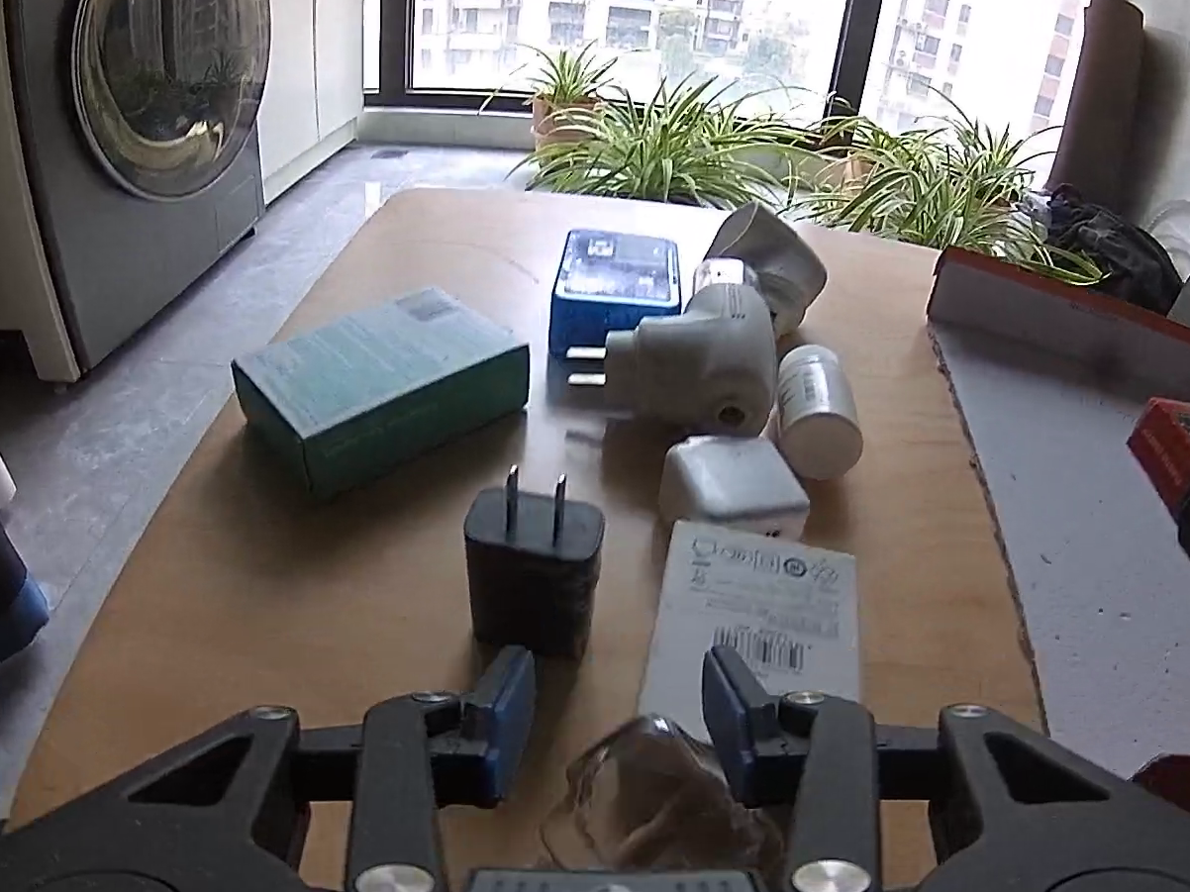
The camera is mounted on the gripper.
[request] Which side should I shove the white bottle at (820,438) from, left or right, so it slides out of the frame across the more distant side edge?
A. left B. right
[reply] B.
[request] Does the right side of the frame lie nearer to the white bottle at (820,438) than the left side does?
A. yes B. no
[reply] A.
